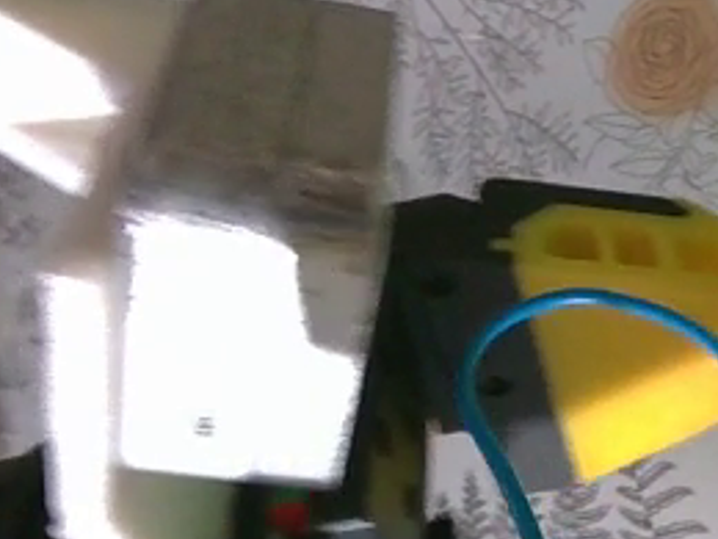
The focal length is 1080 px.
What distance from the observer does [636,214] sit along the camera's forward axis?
19.0cm

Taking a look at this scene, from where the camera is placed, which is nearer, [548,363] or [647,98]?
[548,363]

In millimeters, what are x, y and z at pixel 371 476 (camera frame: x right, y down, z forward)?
(2, 28, 147)

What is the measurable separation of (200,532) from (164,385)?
0.122ft

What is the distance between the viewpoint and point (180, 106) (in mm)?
108

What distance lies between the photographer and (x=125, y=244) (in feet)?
0.351

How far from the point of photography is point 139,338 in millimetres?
115

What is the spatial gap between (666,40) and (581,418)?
146 millimetres

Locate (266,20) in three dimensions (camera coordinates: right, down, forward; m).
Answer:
(-0.010, -0.027, 0.119)

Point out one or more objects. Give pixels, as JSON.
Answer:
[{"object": "blue cable", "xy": [470, 402]}]

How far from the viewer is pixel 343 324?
110 millimetres

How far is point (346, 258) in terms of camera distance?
10.5cm

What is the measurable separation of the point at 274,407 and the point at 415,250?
6.6 centimetres

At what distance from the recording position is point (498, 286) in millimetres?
177

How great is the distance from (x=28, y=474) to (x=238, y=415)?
2.95 inches

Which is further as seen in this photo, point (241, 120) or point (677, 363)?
point (677, 363)

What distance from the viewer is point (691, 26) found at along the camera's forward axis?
0.283m

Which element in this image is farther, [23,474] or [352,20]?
[23,474]
